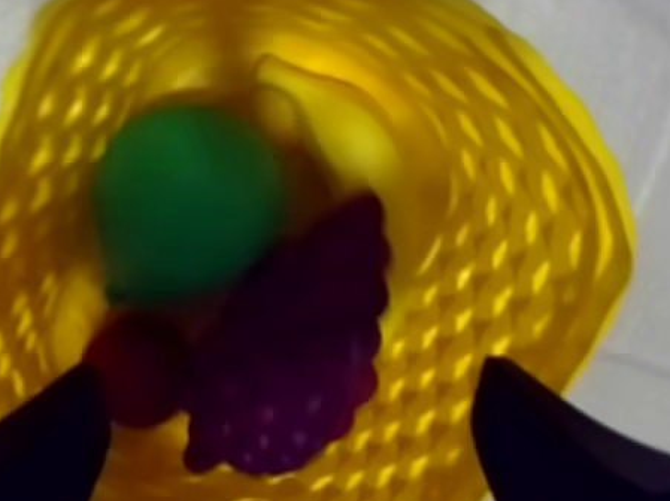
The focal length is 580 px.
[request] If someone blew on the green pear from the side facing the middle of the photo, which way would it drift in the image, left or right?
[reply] Left.
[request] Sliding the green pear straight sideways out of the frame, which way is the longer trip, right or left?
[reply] Right.
